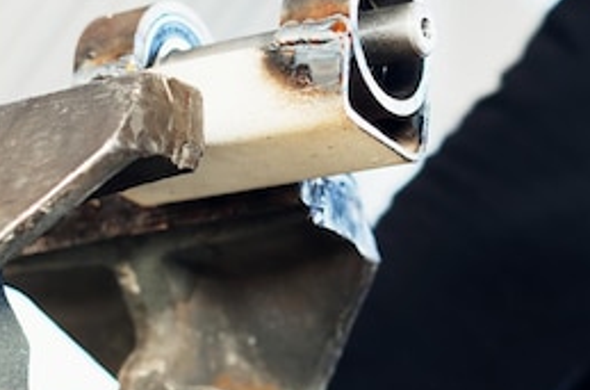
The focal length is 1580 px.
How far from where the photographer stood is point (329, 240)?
0.62 meters

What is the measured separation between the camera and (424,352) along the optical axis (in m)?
0.92

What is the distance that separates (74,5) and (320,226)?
3.82ft

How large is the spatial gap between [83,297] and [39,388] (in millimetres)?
685

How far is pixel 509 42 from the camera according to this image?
2118 mm

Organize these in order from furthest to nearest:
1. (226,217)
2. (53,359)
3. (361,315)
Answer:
1. (53,359)
2. (361,315)
3. (226,217)

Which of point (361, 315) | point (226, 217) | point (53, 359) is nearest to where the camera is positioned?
point (226, 217)

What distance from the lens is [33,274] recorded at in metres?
0.66

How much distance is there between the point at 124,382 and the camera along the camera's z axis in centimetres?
62

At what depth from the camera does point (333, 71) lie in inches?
20.6

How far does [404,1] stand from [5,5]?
1.16m

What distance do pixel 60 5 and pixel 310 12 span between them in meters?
1.22

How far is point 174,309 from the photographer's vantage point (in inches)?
25.0

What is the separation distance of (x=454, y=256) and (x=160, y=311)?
32 cm

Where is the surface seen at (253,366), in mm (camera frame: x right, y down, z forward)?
(-16, 68, 638)

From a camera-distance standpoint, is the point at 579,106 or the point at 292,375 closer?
the point at 292,375

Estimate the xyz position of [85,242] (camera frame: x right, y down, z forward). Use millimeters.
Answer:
(-83, 19, 640)

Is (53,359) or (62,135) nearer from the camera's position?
(62,135)

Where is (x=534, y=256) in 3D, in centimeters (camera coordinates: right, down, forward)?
(14, 4, 93)

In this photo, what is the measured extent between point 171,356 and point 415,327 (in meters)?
0.31

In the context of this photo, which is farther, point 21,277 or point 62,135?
point 21,277

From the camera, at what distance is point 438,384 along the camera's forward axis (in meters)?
0.93

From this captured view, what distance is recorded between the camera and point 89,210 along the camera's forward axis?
2.10ft
